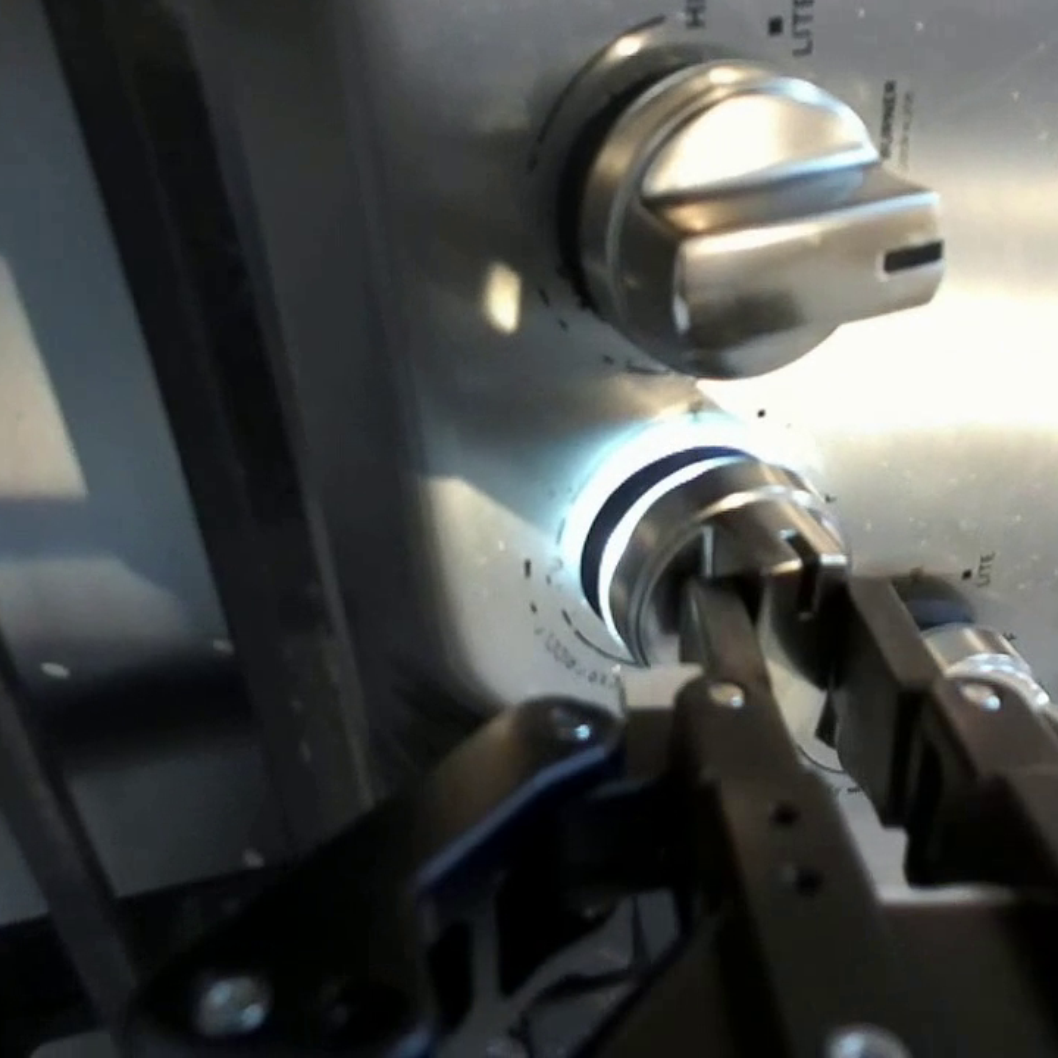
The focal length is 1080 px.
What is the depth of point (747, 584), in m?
0.166
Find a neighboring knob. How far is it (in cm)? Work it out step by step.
Location: (760, 237)
Endpoints: (583, 282), (877, 151)
Size in the image = √((877 - 583)² + (282 - 151)²) = 322 px
Real size ≈ 4.3 cm
Distance from the camera = focal length · real size / size in the image = 1080 · 4.3 / 322 = 14.4 cm
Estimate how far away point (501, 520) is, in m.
0.186
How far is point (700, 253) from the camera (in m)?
0.129
